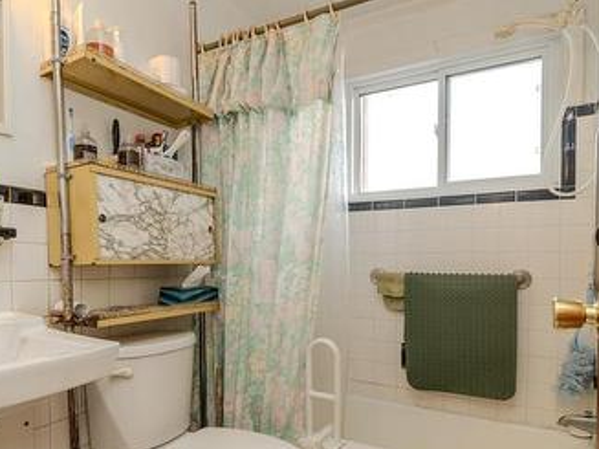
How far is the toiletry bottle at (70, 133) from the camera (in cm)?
135.3
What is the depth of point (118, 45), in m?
1.406
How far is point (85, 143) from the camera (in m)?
1.350
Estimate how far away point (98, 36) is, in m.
1.364
